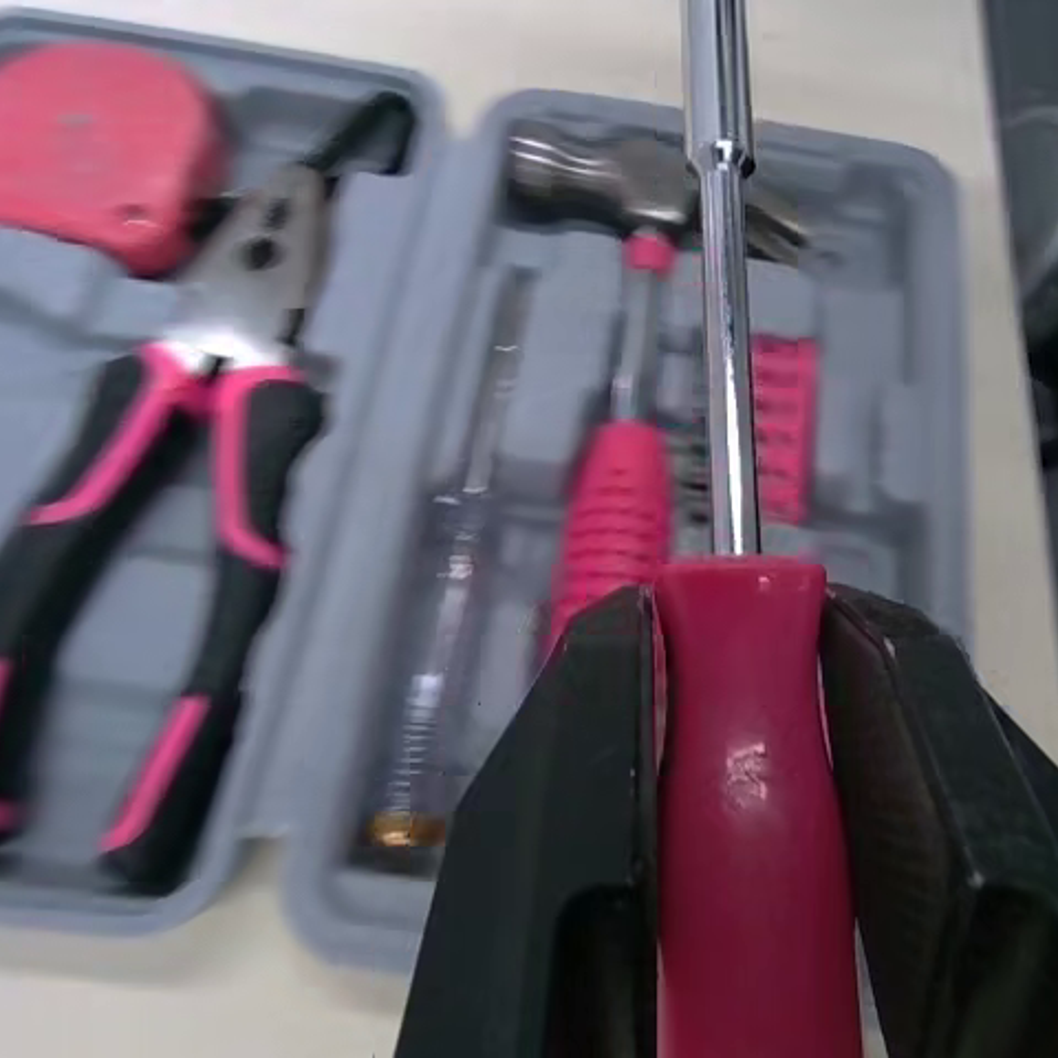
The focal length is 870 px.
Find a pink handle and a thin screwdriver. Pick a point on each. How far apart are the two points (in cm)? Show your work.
Pink handle: pixel (616, 549), depth ~ 17.1 cm
Thin screwdriver: pixel (419, 787), depth ~ 15.7 cm
Offset across the image ~ 5.5 cm
Depth offset = 17.1 - 15.7 = 1.4 cm
Total distance = sqrt(offset across the image**2 + depth offset**2) = sqrt(5.5**2 + 1.4**2) = 5.7 cm
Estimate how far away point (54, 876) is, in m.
0.14
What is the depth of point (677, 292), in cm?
20.1
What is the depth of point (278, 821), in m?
0.15
